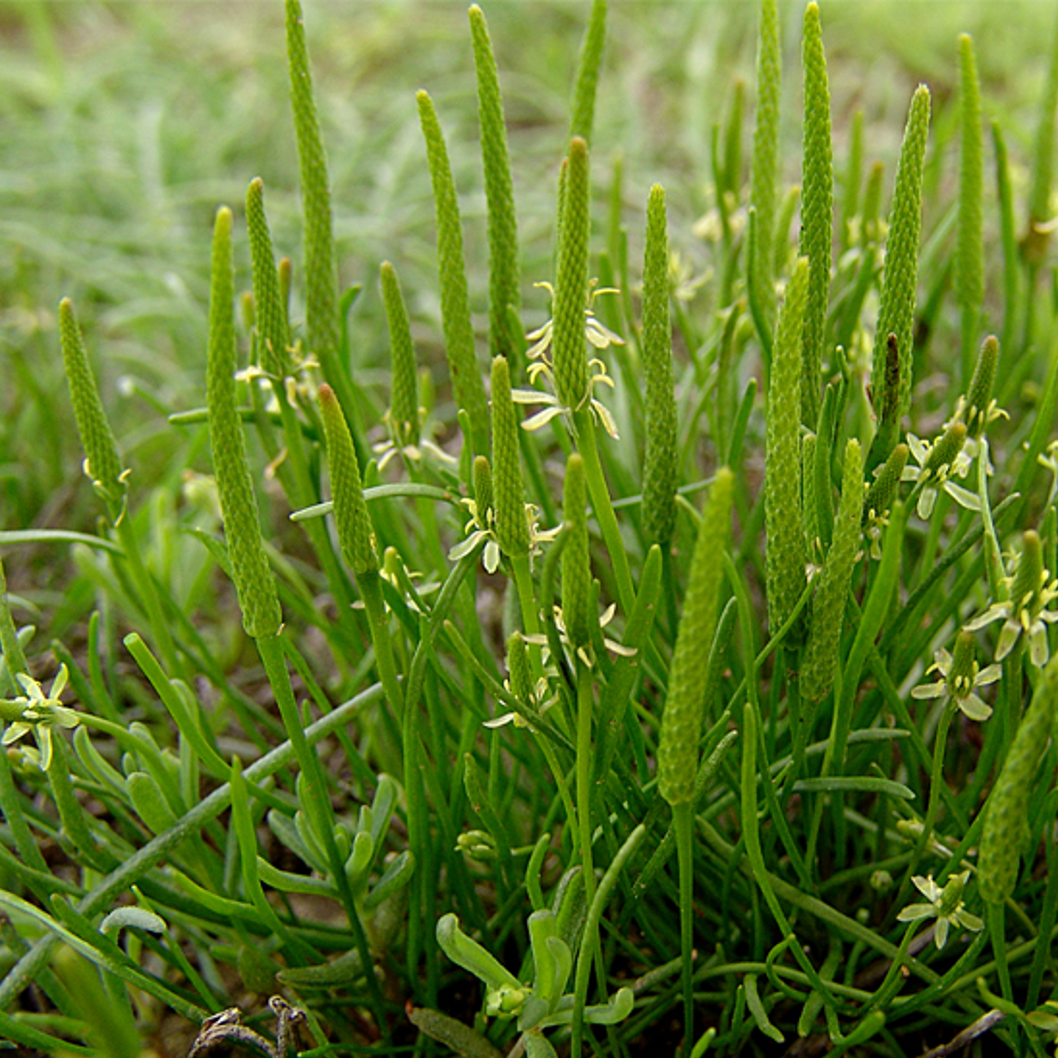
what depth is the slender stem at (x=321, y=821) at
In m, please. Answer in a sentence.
The slender stem at (x=321, y=821) sits about 0.142 metres away.
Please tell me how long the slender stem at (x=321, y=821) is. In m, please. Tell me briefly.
Roughly 0.034 metres at its longest.
